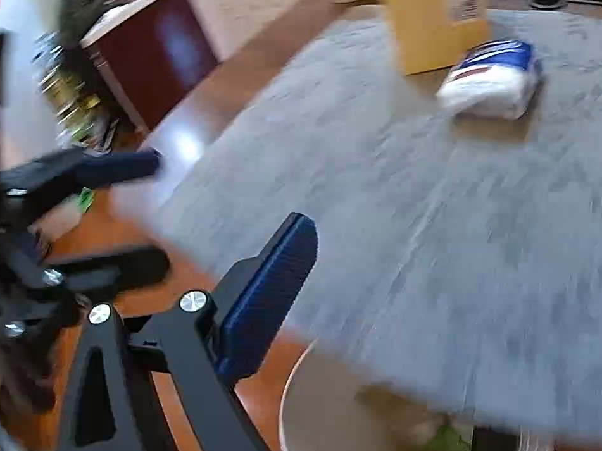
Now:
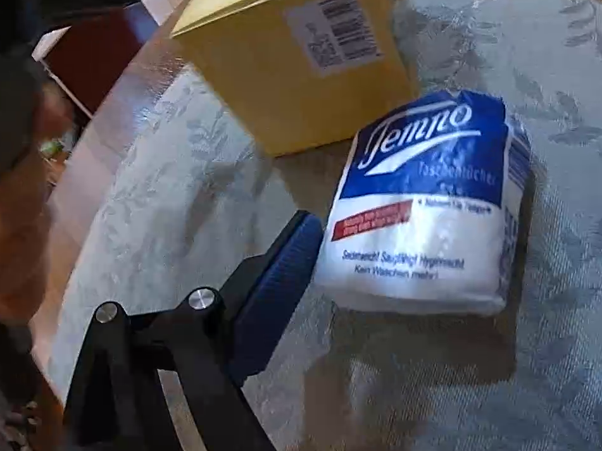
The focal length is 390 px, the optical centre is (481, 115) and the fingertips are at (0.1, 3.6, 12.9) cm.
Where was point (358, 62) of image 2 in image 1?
[470, 20]
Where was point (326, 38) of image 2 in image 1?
[458, 7]
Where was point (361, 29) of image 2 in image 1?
[475, 5]
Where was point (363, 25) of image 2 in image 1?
[476, 3]
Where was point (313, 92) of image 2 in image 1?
[444, 33]
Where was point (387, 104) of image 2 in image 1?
[476, 45]
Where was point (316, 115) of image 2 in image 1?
[440, 47]
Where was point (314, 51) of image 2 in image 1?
[451, 12]
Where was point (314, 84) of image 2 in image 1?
[446, 29]
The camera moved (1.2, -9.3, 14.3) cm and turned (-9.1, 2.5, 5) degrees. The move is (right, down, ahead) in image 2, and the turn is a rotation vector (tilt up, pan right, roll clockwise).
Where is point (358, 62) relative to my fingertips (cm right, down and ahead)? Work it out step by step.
In image 1: (470, 20)
Lens distortion: small
Corrected for the turn = (470, 20) rotated by (9.1, -2.5, -5) degrees = (440, -47)
Parallax in y = -47 − 62 = -109 px
Pixels from centre = -47 − 115 = -162 px
Depth = (focal length × move down − pixels from centre × move ahead) / parallax = (390 × (-9.3) − (-162) × 14.3) / (-109) = (-3627 − (-2316.6)) / (-109) = -1310.4 / (-109) = 12.0 cm
Right of the camera = (x − centre x) × depth / focal length = (358 − 481) × 12.0 / 390 = -3.8 cm
Down from the camera = (y − centre y) × depth / focal length = (62 − 115) × 12.0 / 390 = -1.6 cm
Offset = (right, down, depth) − fingertips = (-3.8, -1.6, 12.0) − (0.1, 3.6, 12.9) = (-3.9, -5.2, -0.9) cm
Between the fingers? no
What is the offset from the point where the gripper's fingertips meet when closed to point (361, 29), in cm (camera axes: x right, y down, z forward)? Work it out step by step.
In image 1: (475, 5)
Lens distortion: small
Corrected for the turn = (475, 5) rotated by (9.1, -2.5, -5) degrees = (444, -64)
Parallax in y = -64 − 29 = -93 px
Pixels from centre = -64 − 115 = -179 px
Depth = (focal length × move down − pixels from centre × move ahead) / parallax = (390 × (-9.3) − (-179) × 14.3) / (-93) = (-3627 − (-2559.7)) / (-93) = -1067.3 / (-93) = 11.5 cm
Right of the camera ≈ -3.7 cm
Down from the camera ≈ -2.7 cm
Offset = (right, down, depth) − fingertips = (-3.7, -2.7, 11.5) − (0.1, 3.6, 12.9) = (-3.8, -6.3, -1.4) cm
Between the fingers? no
